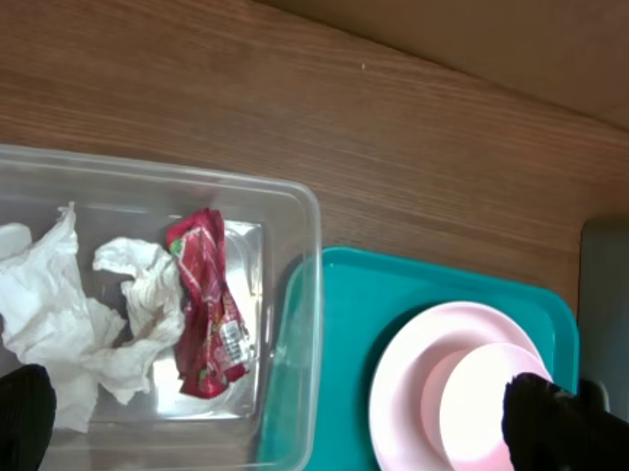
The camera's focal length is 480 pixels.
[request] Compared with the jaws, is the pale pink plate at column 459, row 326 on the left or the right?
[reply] Right, as far as I can tell.
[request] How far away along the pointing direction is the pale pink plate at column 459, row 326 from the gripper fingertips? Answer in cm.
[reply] Close to 27.4 centimeters.
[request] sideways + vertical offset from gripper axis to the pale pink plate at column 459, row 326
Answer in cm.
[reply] The gripper should go 16.2 centimeters to the right and 19.9 centimeters down.
